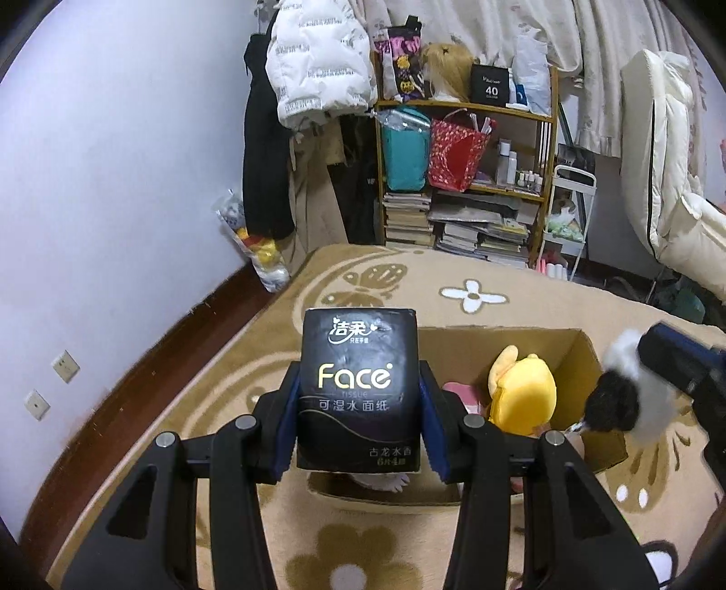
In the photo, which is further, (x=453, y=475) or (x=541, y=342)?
(x=541, y=342)

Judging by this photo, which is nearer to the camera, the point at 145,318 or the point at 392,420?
the point at 392,420

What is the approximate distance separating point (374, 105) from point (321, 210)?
1.575ft

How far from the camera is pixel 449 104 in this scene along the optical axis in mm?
814

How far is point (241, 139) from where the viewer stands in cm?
101.6

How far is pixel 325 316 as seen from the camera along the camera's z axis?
0.11 meters

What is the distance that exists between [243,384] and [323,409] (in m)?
0.30

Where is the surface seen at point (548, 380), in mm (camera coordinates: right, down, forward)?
(182, 81, 215)

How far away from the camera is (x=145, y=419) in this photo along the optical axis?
2.462 ft

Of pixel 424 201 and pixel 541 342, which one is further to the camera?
pixel 424 201

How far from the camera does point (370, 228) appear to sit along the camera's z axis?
1.24m

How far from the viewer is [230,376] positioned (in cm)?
35.8

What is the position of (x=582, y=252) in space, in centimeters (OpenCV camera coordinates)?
(118.1, -23.2, 111.6)

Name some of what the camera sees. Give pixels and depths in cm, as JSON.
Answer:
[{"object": "tan flowered blanket", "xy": [472, 295], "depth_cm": 44.7}, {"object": "wooden shelf", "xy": [514, 194], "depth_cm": 92.7}, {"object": "open cardboard box", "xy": [585, 358], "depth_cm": 20.4}, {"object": "white cart", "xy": [571, 213], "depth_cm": 87.2}, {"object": "yellow plush duck", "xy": [522, 390], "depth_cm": 21.4}]

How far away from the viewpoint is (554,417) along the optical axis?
0.24 meters

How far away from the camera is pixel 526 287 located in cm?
45.7

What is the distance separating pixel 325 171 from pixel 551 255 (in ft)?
3.56

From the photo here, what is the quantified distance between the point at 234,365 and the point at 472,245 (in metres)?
1.05
